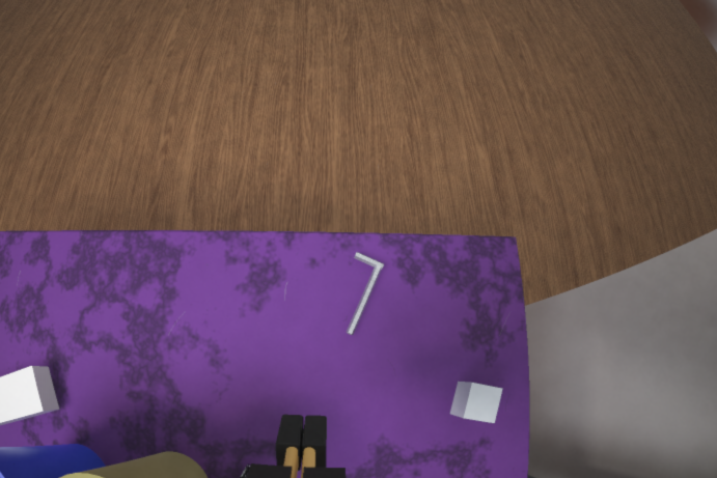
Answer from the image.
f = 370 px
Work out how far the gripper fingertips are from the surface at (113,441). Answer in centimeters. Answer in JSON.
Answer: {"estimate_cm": 15.9}
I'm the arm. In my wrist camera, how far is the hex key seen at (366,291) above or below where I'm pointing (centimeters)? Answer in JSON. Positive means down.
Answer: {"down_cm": -4.0}
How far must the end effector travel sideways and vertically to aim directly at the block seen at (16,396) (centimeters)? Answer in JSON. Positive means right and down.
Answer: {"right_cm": -21.8, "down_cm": 3.3}
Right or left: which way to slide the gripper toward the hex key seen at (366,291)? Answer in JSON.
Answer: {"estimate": "right"}
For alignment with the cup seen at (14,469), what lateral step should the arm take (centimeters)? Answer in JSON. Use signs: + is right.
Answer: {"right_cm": -14.5}
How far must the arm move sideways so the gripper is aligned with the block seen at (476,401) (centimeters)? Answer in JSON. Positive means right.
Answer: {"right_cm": 10.3}
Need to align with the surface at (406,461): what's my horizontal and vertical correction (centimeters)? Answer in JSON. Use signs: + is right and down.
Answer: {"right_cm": 6.2, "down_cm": 6.8}
